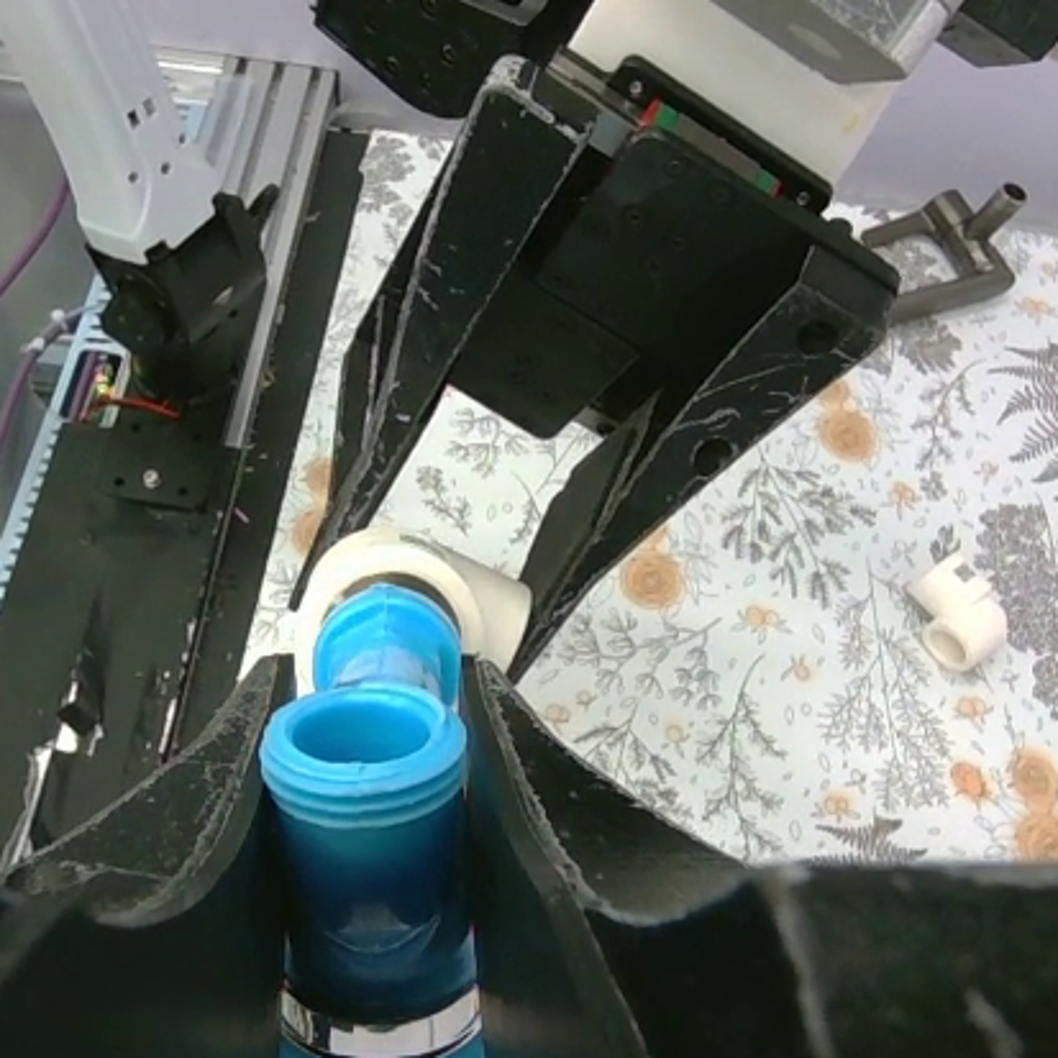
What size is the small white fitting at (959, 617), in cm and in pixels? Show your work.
Physical size ~ 5.7 cm
Opposite edges: (928, 573), (987, 656)
Size in the image = sqrt((987 - 928)**2 + (656 - 573)**2) = 102 px
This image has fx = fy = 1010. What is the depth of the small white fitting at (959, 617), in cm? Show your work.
Distance = focal length * physical size / size in the image = 1010 * 5.7 / 102 = 56.4 cm
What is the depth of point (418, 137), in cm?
77.4
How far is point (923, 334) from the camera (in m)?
0.71
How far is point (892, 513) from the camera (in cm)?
64.3
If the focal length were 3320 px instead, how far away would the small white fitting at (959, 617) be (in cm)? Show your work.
Distance = focal length * physical size / size in the image = 3320 * 5.7 / 102 = 185.5 cm
